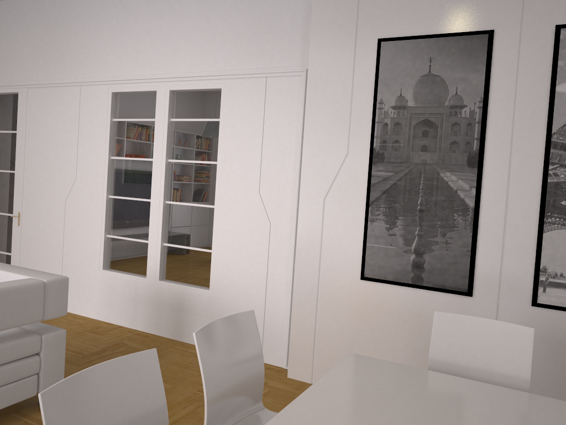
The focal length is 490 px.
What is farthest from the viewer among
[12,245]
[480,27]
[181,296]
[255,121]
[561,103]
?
[12,245]

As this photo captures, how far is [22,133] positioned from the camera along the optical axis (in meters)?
5.67

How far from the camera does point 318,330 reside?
382 cm

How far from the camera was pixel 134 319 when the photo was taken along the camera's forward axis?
4909 mm

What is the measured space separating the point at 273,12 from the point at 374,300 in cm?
252

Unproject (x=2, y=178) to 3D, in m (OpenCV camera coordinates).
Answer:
(-3.76, -0.32, 6.56)

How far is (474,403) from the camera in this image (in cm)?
198

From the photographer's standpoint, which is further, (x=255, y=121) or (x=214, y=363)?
(x=255, y=121)

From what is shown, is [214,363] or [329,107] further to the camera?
[329,107]

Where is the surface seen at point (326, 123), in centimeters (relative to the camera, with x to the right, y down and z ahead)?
(34, -61, 378)

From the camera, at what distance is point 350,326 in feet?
12.2

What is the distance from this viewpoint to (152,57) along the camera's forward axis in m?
4.79

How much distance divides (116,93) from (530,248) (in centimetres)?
408

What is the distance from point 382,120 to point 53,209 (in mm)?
3829

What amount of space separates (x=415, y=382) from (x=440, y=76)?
6.97 ft

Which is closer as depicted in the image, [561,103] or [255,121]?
[561,103]

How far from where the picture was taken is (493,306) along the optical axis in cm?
325

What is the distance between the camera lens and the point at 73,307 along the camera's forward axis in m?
5.31

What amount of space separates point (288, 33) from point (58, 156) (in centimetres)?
298

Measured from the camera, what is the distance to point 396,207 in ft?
11.6

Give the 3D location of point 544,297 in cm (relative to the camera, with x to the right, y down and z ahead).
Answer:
(165, 60, 310)

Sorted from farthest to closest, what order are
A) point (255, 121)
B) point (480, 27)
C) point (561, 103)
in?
1. point (255, 121)
2. point (480, 27)
3. point (561, 103)

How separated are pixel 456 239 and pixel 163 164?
2.80 metres
